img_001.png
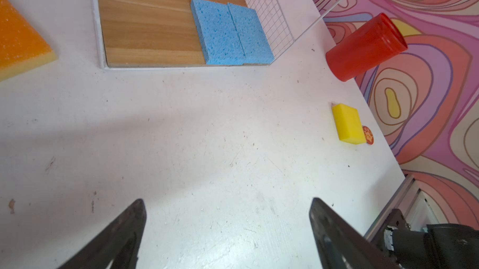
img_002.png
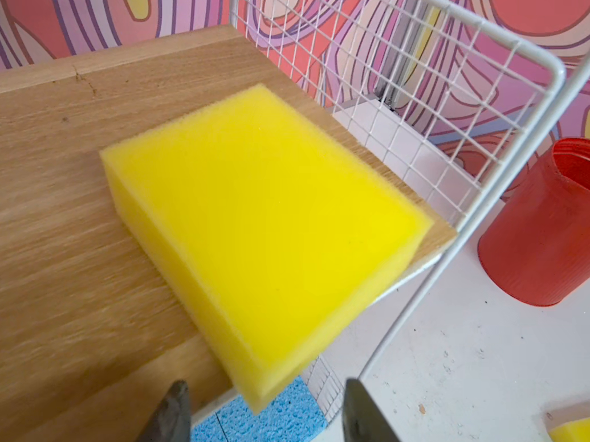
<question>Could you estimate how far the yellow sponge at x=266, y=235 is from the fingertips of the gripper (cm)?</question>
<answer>Distance is 4.1 cm.</answer>
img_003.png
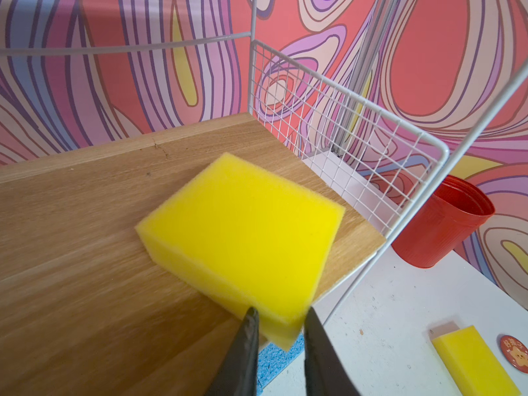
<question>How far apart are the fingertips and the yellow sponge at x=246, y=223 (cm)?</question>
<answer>Approximately 4.5 cm.</answer>
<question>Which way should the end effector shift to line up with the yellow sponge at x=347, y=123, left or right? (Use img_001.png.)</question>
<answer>Right, no doubt.</answer>
